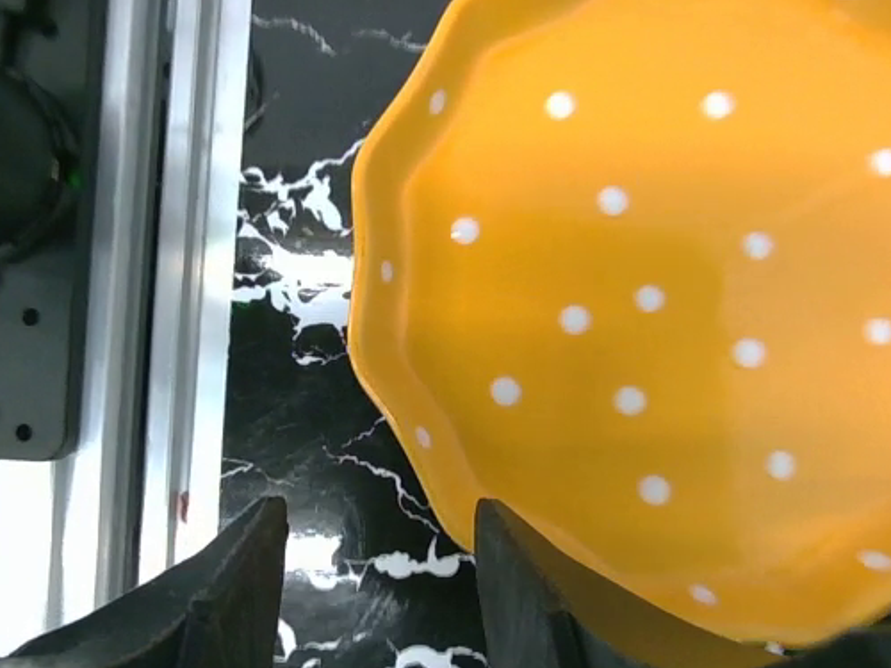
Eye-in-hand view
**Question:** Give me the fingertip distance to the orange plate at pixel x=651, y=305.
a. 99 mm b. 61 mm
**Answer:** a

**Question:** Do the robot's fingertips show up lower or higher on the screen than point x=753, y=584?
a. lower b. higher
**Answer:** b

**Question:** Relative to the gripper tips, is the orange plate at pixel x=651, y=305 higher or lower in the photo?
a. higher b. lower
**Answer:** a

